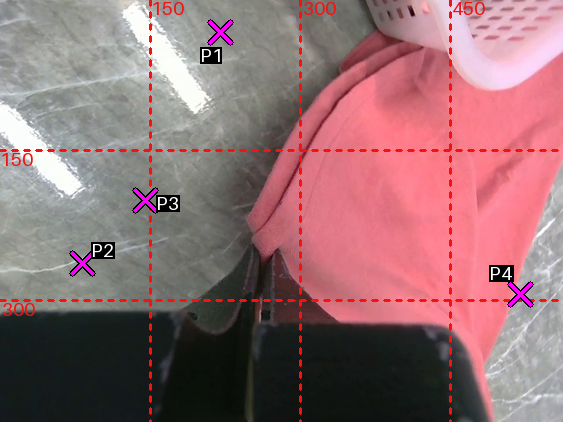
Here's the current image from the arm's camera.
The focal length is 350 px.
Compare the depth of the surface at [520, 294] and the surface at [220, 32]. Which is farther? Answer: surface at [520, 294]
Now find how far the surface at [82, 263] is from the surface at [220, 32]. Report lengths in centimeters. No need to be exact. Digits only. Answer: 17
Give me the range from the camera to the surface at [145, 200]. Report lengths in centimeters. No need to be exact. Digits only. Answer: 23
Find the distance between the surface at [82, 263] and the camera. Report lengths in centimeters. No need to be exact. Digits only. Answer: 23
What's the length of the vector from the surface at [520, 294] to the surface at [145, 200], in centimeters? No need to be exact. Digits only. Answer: 43
